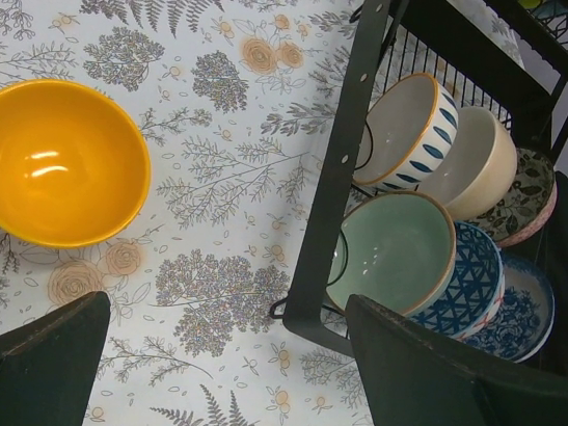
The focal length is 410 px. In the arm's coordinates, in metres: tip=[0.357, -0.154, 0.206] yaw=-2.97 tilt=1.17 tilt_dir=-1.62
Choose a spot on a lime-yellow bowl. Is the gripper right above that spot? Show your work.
Lime-yellow bowl: at (55, 158)
Spot straight below the gripper: (121, 327)
Error right in the image ≈ -0.058 m
Error up in the image ≈ 0.114 m
Image right, in the arm's axes = (cos(yaw), sin(yaw)) = (cos(-2.97), sin(-2.97)) = (-0.985, -0.171)
Image up, in the arm's axes = (-sin(yaw), cos(yaw)) = (0.171, -0.985)
Move = error right × image right + error up × image up = -0.058 × (-0.985, -0.171) + 0.114 × (0.171, -0.985) = (0.077, -0.102) m
Goal = tip + move = (0.357, -0.154) + (0.077, -0.102) = (0.434, -0.256) m
Length of the move = √(0.077² + (-0.102)²) = 0.128 m
Lined up (within 0.02 m)? 0.128 ≥ 0.02, so no
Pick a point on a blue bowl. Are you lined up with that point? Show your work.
Blue bowl: at (457, 316)
Spot straight below the gripper: (121, 327)
Error right in the image ≈ 0.251 m
Error up in the image ≈ 0.010 m
Image right, in the arm's axes = (cos(yaw), sin(yaw)) = (cos(-2.97), sin(-2.97)) = (-0.985, -0.171)
Image up, in the arm's axes = (-sin(yaw), cos(yaw)) = (0.171, -0.985)
Move = error right × image right + error up × image up = 0.251 × (-0.985, -0.171) + 0.010 × (0.171, -0.985) = (-0.246, -0.053) m
Goal = tip + move = (0.357, -0.154) + (-0.246, -0.053) = (0.111, -0.207) m
Length of the move = √((-0.246)² + (-0.053)²) = 0.252 m
Lined up (within 0.02 m)? 0.252 ≥ 0.02, so no
